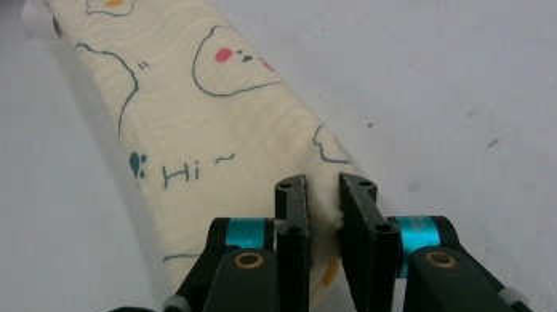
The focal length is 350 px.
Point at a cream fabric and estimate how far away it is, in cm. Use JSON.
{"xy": [220, 132], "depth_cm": 13.6}
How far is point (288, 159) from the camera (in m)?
0.118
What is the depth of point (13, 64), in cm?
23.5
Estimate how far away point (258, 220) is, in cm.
8.5
